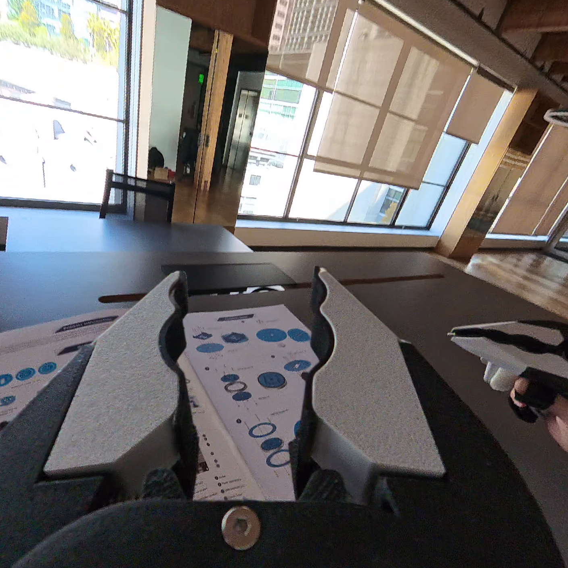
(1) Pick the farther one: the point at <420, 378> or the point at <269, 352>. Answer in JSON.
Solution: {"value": "point at <269, 352>"}
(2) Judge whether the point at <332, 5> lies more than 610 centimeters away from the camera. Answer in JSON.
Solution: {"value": false}
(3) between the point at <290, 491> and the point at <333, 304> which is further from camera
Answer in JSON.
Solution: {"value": "point at <290, 491>"}
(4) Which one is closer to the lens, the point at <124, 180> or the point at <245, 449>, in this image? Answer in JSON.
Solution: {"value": "point at <245, 449>"}
